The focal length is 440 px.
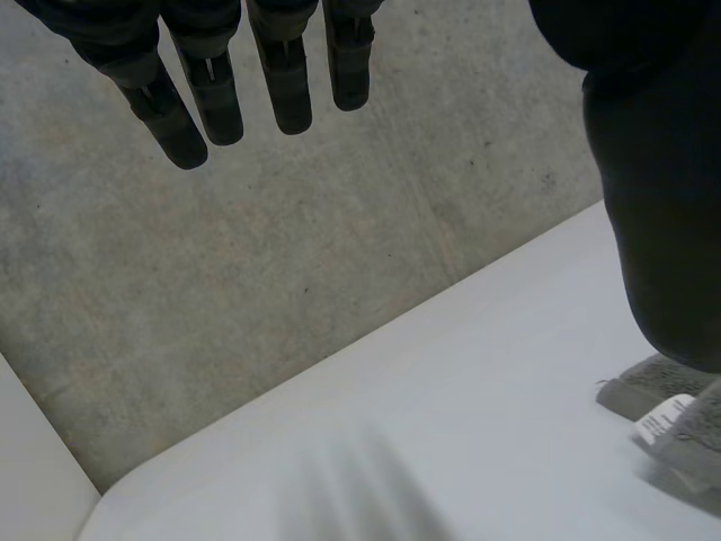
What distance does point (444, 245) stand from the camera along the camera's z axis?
0.670 meters

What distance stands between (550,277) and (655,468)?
1.055ft

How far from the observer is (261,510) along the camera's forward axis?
0.370m

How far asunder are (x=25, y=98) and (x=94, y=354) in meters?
0.320

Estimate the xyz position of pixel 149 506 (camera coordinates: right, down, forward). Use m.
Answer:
(-0.226, 0.247, 0.465)

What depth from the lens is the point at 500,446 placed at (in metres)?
0.297

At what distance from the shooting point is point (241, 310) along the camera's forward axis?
60.3cm

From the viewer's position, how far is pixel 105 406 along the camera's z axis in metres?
0.571

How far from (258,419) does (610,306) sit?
1.345ft

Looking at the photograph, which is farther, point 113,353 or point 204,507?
point 113,353

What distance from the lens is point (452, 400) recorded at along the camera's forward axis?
0.378 metres

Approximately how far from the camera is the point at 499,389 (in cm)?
35.9

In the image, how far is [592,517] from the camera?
216 mm

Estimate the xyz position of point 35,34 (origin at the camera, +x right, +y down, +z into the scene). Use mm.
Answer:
(-385, -283, 518)

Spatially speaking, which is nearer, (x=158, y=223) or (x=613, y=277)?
(x=613, y=277)

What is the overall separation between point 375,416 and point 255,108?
1.382 feet

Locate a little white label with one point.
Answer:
[664, 418]

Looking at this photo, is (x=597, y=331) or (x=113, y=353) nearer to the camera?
(x=597, y=331)
